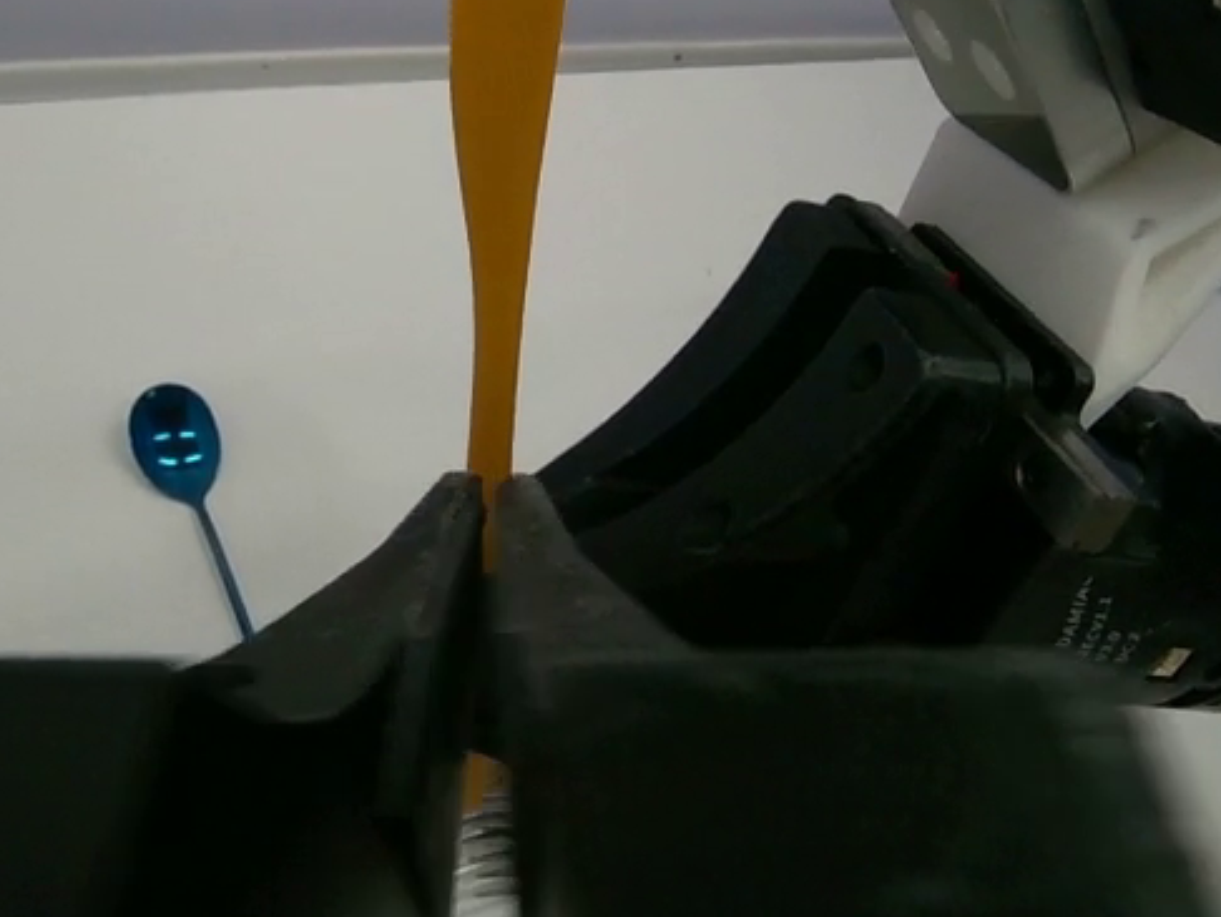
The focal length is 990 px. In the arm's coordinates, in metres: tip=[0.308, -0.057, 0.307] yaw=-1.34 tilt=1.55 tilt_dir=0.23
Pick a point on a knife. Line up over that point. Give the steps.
Knife: at (518, 136)
Where the gripper would land: (315, 877)
Gap right in the picture ≈ -0.006 m (measured parallel to the ground, though from here the point appears right of the landing spot)
Gap up in the picture ≈ 0.028 m
Picture right, in the arm's axes = (cos(yaw), sin(yaw)) = (cos(-1.34), sin(-1.34)) = (0.229, -0.973)
Picture up, in the arm's axes = (-sin(yaw), cos(yaw)) = (0.973, 0.229)
Move = gap right × picture right + gap up × picture up = -0.006 × (0.229, -0.973) + 0.028 × (0.973, 0.229) = (0.026, 0.012) m
Goal = tip + move = (0.308, -0.057) + (0.026, 0.012) = (0.334, -0.045) m
Length of the move = √(0.026² + 0.012²) = 0.029 m
Lined up before the move (within 0.02 m)? 0.029 ≥ 0.02, so no
